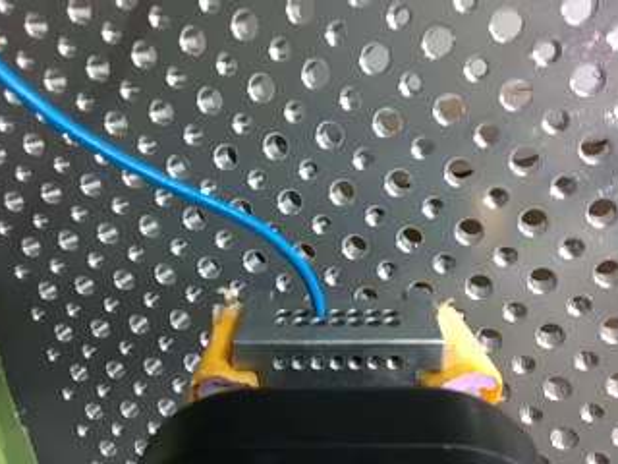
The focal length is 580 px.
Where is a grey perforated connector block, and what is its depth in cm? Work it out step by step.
Pixel: (365, 347)
Endpoints: (234, 342), (443, 344)
Size in the image = sqrt((443 - 234)**2 + (344 - 342)**2) = 209 px
Real size ~ 4.0 cm
Depth = focal length * real size / size in the image = 580 * 4.0 / 209 = 11.1 cm
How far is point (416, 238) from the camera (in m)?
0.204
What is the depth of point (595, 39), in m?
0.166
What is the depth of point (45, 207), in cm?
23.9
